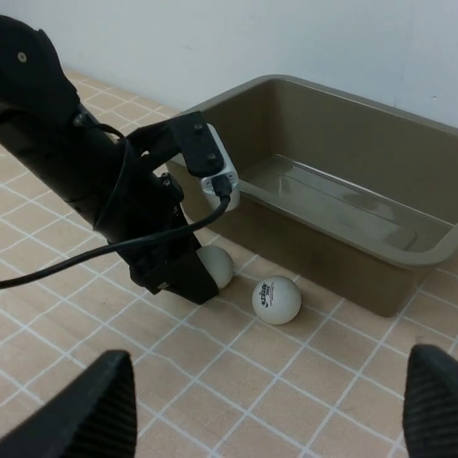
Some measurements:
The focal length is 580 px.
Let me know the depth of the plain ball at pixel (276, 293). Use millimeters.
455 mm
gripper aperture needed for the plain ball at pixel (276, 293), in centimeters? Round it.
4 cm
